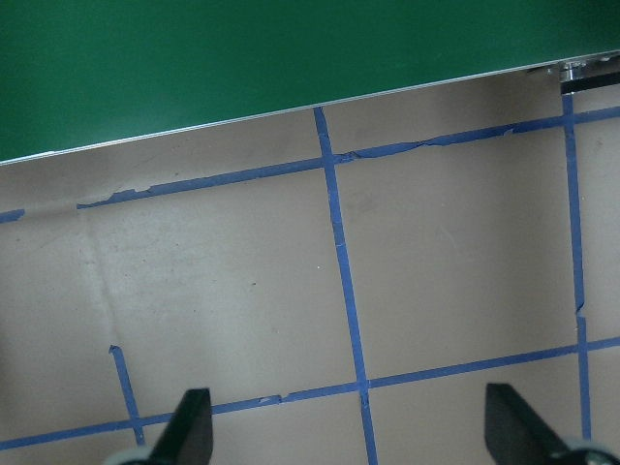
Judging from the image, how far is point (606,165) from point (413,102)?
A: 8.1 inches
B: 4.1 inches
A
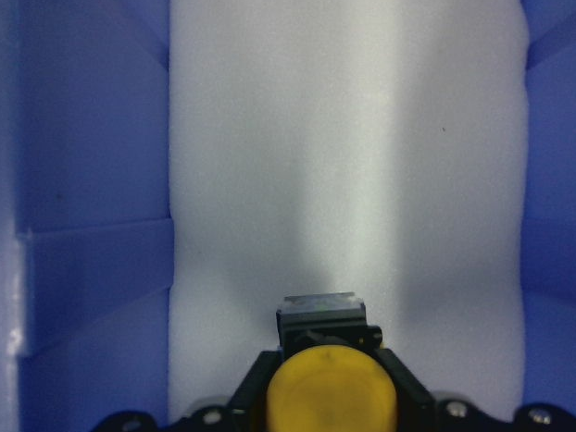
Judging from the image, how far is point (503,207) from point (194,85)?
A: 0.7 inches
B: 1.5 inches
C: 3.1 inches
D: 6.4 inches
D
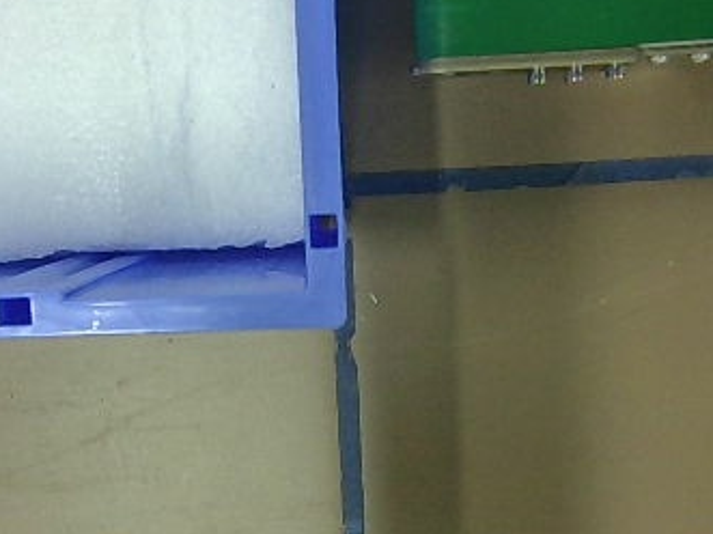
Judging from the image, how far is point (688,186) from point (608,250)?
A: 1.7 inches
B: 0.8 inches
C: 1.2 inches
A
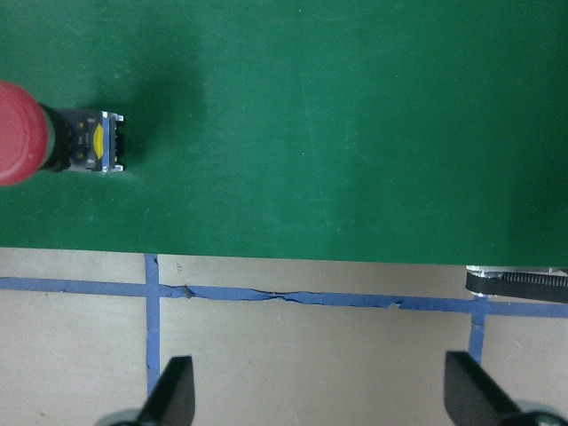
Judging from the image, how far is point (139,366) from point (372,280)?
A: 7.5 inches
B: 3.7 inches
A
